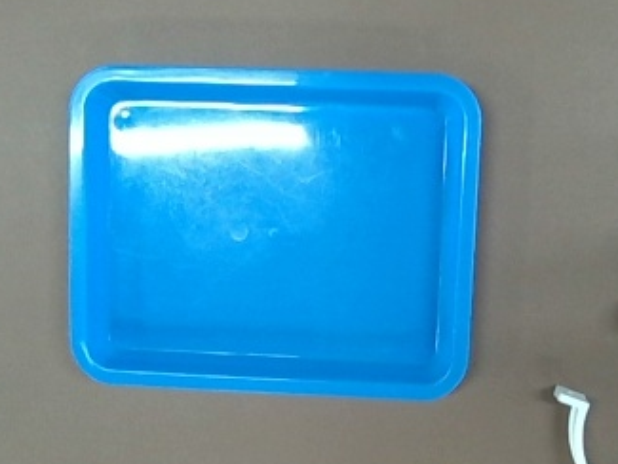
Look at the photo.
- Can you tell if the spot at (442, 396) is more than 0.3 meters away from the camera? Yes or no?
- yes
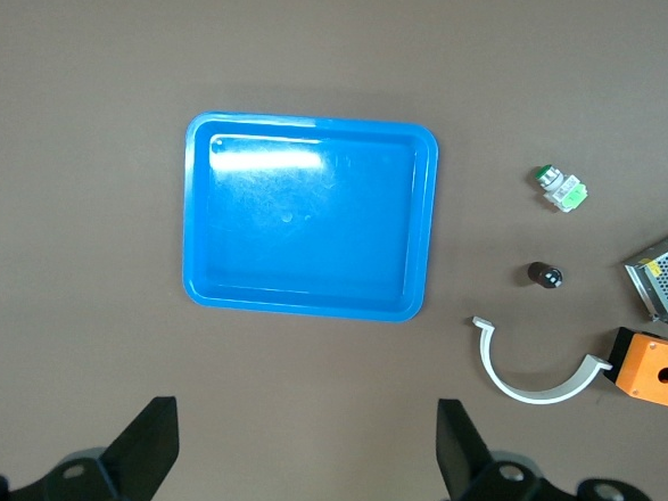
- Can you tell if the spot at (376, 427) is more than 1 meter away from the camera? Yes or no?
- no
